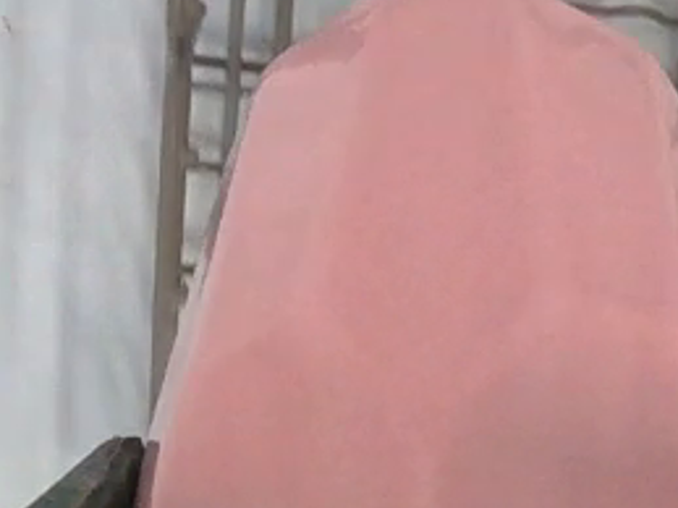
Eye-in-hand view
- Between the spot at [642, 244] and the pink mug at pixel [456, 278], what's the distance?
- Roughly 0.024m
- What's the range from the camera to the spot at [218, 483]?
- Roughly 0.110m
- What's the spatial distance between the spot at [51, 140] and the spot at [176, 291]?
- Roughly 0.053m
